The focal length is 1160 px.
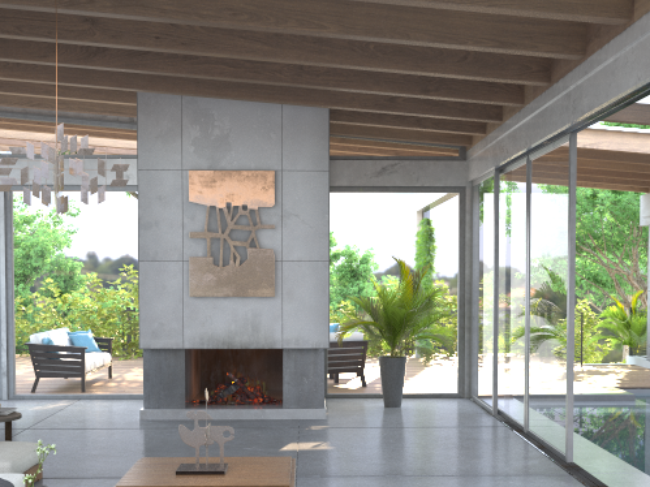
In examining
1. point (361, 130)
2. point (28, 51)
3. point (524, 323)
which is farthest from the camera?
point (361, 130)

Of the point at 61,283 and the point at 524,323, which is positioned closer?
the point at 524,323

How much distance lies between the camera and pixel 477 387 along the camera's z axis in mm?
13978

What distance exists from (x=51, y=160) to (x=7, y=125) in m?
8.06

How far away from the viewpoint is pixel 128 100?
1296cm

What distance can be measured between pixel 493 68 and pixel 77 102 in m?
6.23

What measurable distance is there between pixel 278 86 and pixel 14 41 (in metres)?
2.63

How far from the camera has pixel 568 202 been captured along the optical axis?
955cm

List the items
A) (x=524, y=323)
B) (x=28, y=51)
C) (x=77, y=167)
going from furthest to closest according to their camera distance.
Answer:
(x=524, y=323) > (x=28, y=51) > (x=77, y=167)

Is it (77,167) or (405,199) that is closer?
(77,167)

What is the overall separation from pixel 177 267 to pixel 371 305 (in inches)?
108

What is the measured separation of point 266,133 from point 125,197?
2876mm

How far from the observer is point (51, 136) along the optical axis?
14609 mm

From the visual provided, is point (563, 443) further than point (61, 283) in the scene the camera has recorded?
No

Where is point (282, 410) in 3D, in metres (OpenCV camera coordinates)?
(-0.47, 1.81, 12.42)

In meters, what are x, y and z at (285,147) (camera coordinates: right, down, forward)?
(-0.41, -1.02, 12.50)

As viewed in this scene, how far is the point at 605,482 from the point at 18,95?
28.5 ft

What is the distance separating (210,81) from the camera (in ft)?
39.0

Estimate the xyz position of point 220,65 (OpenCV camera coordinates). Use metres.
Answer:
(-0.94, -1.61, 10.71)

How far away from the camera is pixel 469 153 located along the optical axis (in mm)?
14324

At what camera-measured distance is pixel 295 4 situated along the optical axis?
27.5 feet

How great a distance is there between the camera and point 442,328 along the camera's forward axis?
14.1 meters

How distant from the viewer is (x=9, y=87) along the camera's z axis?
12943 mm
